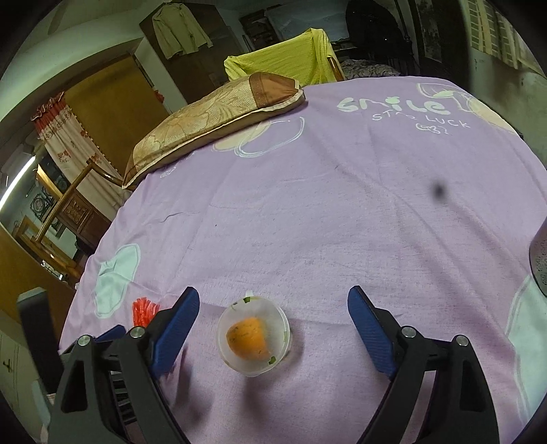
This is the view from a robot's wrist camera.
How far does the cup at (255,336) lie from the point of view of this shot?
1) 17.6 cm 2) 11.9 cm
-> 2
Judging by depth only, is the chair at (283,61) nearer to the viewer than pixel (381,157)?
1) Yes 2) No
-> 2
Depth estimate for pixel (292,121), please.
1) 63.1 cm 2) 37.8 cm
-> 2
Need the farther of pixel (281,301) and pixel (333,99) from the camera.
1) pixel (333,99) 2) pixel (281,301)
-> 1
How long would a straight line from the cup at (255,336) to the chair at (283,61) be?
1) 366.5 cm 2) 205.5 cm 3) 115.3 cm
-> 3
